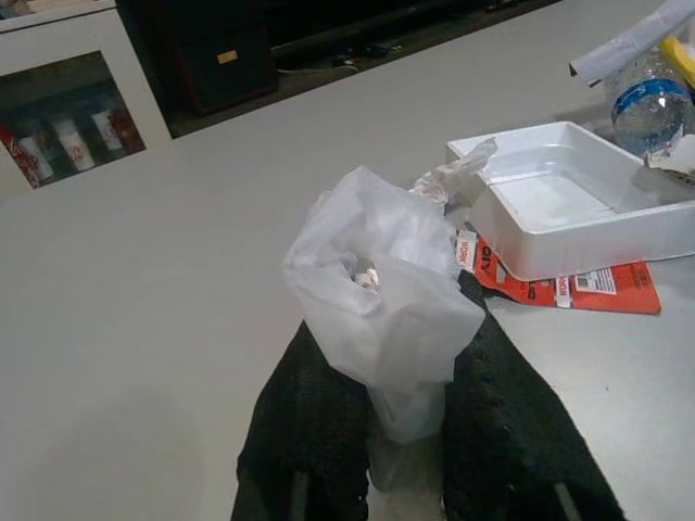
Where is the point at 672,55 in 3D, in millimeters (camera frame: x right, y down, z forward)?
(237, -151, 322)

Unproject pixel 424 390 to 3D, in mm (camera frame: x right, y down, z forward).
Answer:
(11, 19, 66)

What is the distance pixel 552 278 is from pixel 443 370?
197 millimetres

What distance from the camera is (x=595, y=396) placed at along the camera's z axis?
183 mm

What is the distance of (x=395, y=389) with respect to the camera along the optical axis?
65mm

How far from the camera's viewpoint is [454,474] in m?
0.065

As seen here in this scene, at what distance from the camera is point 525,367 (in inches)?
2.52

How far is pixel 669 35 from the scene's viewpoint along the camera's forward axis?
0.328m

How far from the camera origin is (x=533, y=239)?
0.729ft

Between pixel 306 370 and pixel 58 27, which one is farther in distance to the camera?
pixel 58 27

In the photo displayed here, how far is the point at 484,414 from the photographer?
2.32 inches

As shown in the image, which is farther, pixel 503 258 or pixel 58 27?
pixel 58 27

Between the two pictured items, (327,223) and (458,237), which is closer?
(327,223)

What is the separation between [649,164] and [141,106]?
0.931 metres

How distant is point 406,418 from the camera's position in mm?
67

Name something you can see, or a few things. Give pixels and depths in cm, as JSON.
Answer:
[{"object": "crumpled white plastic bag", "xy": [380, 288], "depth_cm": 6.7}]

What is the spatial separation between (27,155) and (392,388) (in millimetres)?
1062
